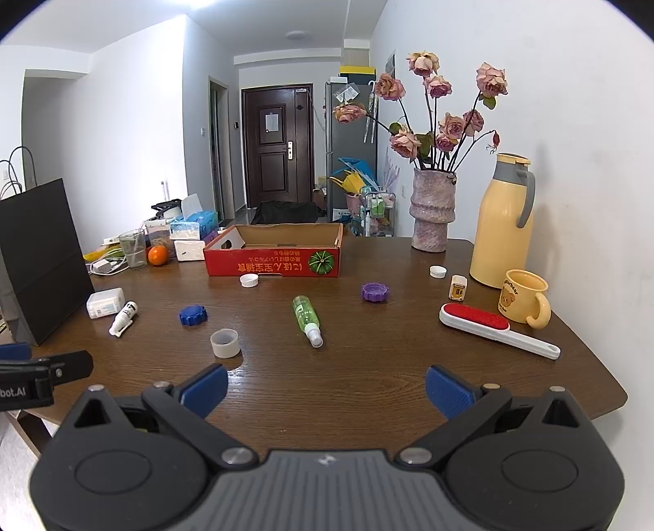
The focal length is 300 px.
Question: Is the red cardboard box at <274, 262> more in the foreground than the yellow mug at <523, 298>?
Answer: no

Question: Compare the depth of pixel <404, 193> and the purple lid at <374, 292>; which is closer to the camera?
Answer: Closer: the purple lid at <374, 292>

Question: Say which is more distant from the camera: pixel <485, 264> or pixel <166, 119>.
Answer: That would be pixel <166, 119>.

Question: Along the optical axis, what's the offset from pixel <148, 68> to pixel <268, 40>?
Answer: Looks like 1.017 m.

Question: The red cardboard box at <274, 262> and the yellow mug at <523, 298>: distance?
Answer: About 0.536 m apart.

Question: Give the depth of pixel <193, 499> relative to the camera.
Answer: It's about 0.041 m away.

